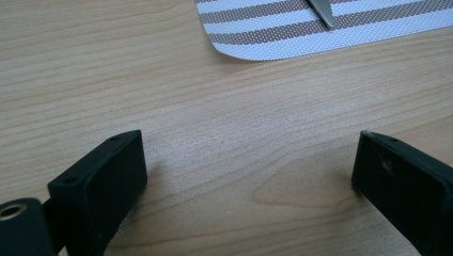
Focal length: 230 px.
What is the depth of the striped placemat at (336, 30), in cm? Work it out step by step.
Real size: about 13.5 cm
Edges: (205, 30), (427, 30)
Apparent size = 427 - 205 = 222 px
Depth = focal length * real size / apparent size = 230 * 13.5 / 222 = 14.0 cm
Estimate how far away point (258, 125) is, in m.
0.111
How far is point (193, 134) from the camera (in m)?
0.109
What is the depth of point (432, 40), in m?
0.137
